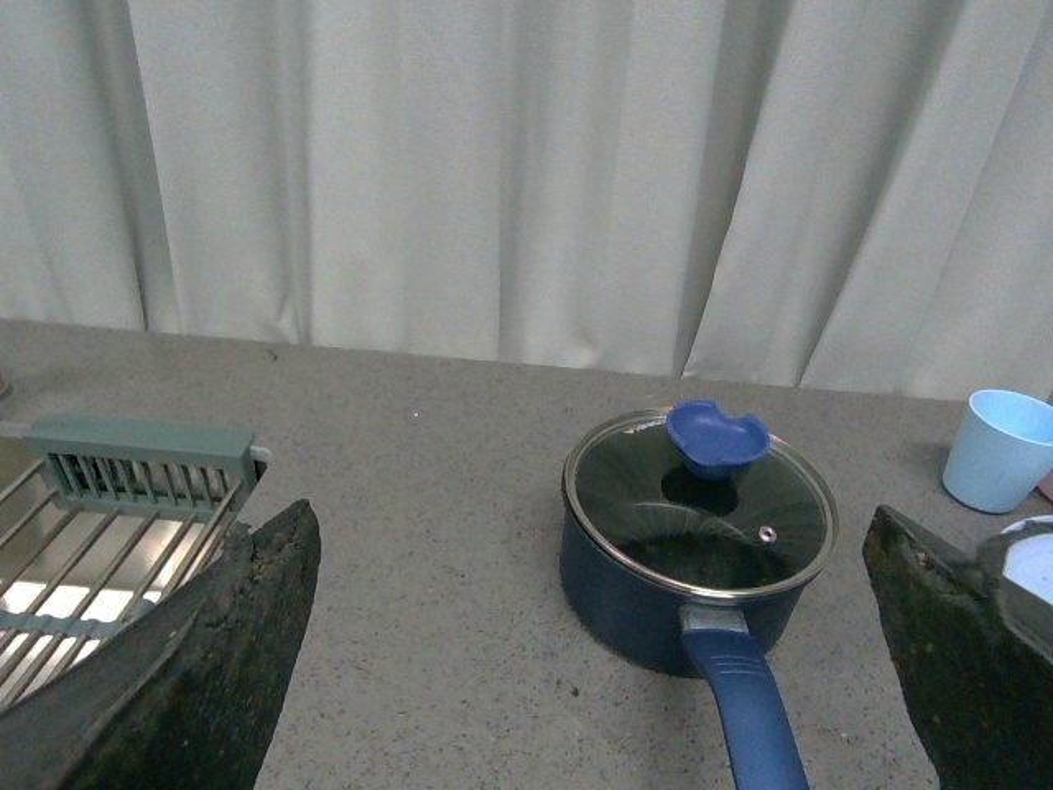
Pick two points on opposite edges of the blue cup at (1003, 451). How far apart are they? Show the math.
True span ≈ 10.1 cm
Opposite edges: (984, 510), (1022, 396)
Apparent span = √((1022 − 984)² + (510 − 396)²) = 120 px
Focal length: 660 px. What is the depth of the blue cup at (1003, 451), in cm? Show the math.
Depth = focal length × true span ÷ apparent span = 660 × 10.1 ÷ 120 = 55.5 cm
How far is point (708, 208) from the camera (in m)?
0.613
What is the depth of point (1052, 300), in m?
0.635
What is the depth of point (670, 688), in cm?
39.6
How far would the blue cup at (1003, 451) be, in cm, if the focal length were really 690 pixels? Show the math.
Depth = focal length × true span ÷ apparent span = 690 × 10.1 ÷ 120 = 58.1 cm
